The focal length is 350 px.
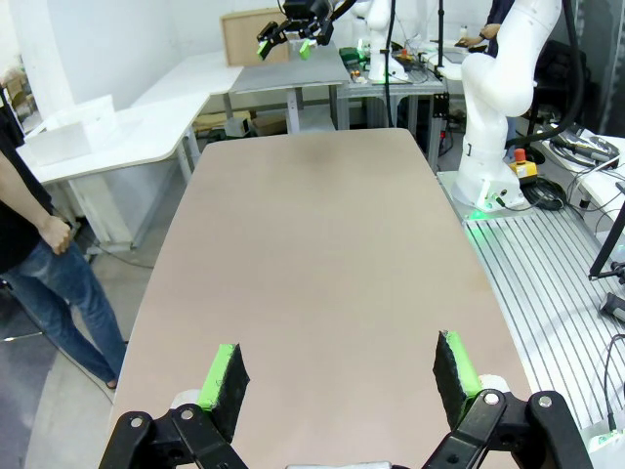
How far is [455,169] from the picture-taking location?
245.4cm

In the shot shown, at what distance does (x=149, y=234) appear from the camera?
223.7cm

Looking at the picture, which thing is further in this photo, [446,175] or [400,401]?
[446,175]

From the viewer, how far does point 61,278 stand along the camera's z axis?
3.050ft

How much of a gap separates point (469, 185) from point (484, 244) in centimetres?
17.8

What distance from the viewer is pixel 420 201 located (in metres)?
0.73

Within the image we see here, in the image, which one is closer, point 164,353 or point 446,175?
point 164,353

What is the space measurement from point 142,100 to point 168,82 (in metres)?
0.31

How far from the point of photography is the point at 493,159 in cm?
83.8

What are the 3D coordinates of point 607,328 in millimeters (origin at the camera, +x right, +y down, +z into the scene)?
(663, 196, 587)

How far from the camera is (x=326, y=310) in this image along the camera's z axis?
54.4 centimetres

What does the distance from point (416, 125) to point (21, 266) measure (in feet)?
8.11

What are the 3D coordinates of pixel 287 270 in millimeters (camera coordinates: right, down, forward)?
(-48, 49, 613)

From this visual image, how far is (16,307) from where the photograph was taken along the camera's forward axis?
5.787 ft

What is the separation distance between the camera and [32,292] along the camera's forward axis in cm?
96.7

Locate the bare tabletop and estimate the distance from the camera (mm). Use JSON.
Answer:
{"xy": [312, 254], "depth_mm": 637}

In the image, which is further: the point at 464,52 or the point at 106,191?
the point at 464,52

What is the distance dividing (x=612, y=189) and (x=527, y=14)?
0.61 meters
